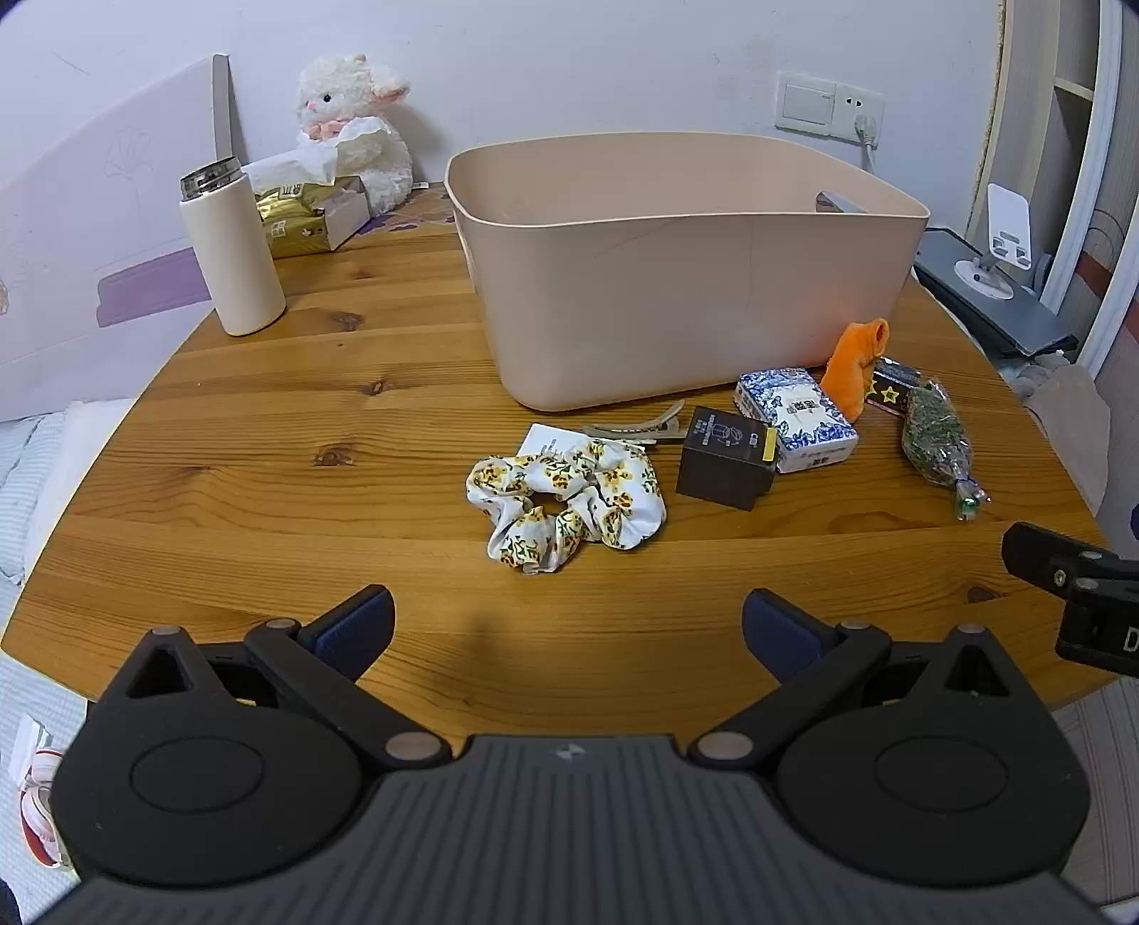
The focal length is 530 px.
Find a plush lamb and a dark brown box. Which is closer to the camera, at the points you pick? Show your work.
Plush lamb: pixel (357, 122), depth: about 50.0 cm
Dark brown box: pixel (727, 460), depth: about 23.1 cm
Depths: 23.1 < 50.0
Answer: dark brown box
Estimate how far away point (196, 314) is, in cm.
65.6
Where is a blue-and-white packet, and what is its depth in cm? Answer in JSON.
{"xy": [798, 420], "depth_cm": 25.9}
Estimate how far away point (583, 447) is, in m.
0.234
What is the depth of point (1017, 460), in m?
0.264
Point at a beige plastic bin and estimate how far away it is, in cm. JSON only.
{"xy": [684, 271], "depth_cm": 23.3}
